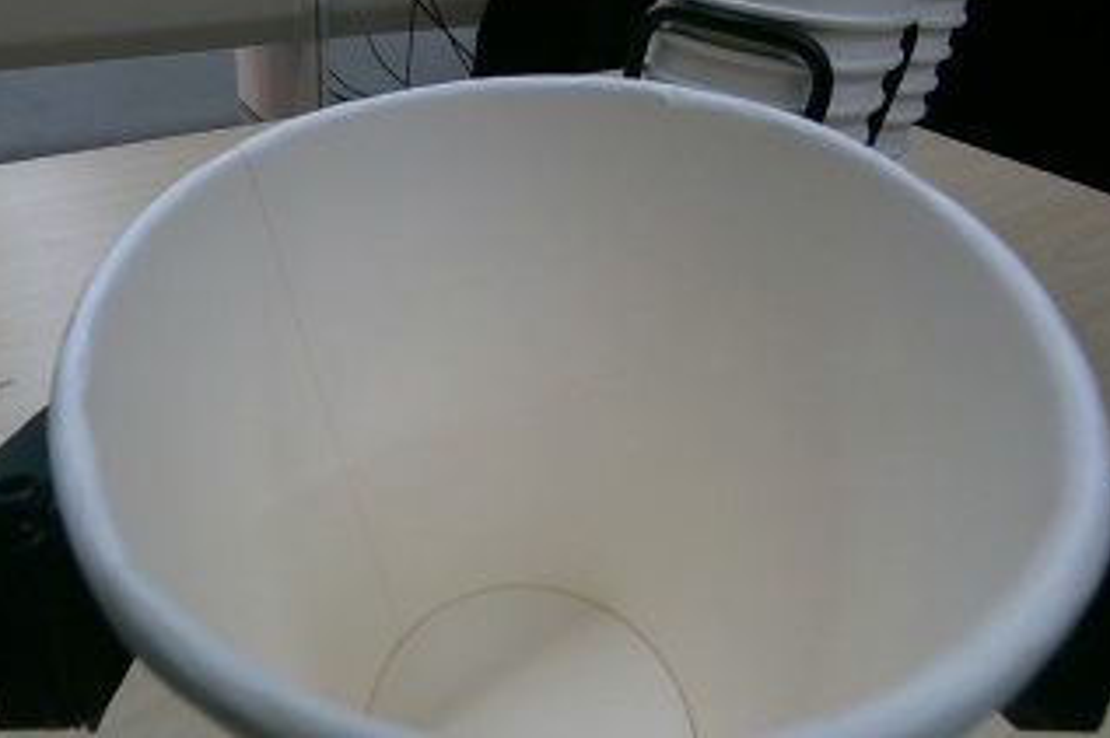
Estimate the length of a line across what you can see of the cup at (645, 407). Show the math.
Real size ≈ 9.1 cm
Edge pixels: (54, 407), (1101, 407)
Size in pixels = 1101 - 54 = 1047 px
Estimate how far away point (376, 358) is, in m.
0.126
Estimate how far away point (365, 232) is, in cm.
11.5
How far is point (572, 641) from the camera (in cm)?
16.2
